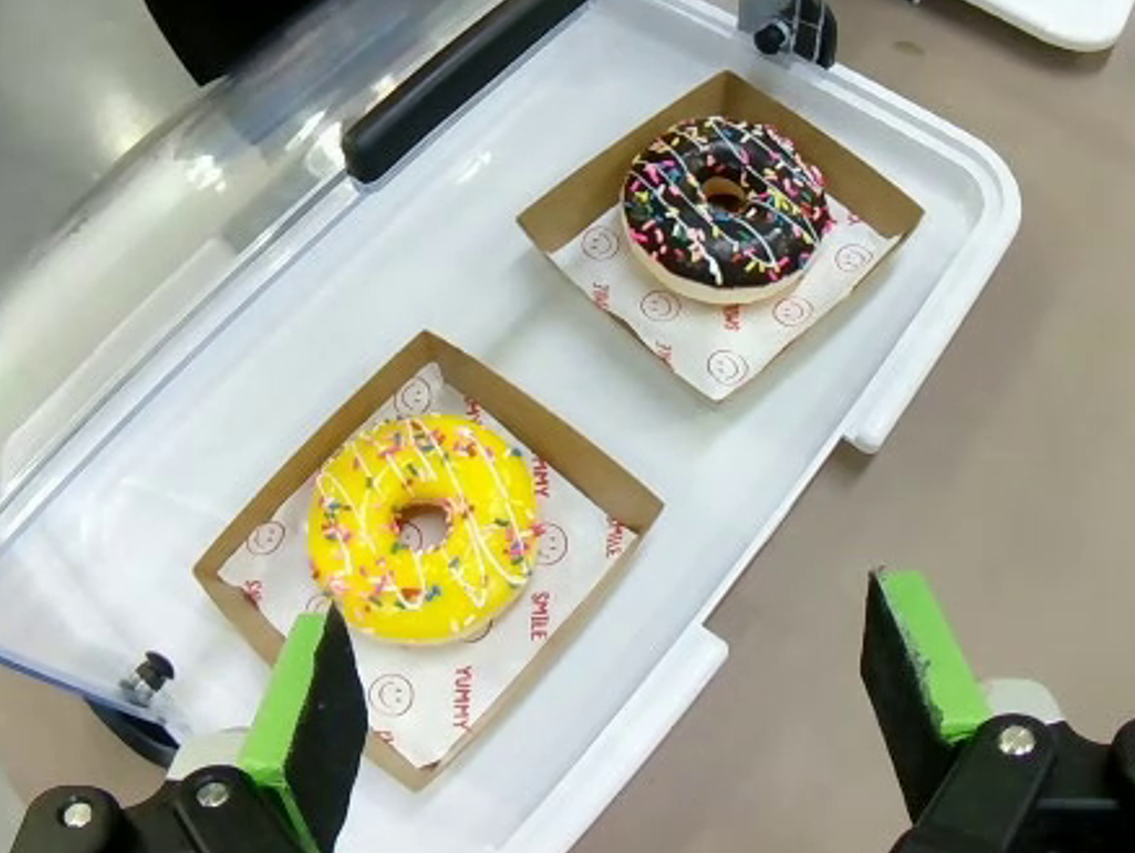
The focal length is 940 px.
1. which way does the cardboard box at pixel <540, 429> move in the image to get to the yellow donut at pixel <400, 595>, up or down?
down
2. Is the smooth plastic tray at pixel <141, 491> found to the left or right of the cardboard box at pixel <540, 429> in this wrist-cam image?
left
3. Does the yellow donut at pixel <400, 595> span more than 40 mm in width?
yes
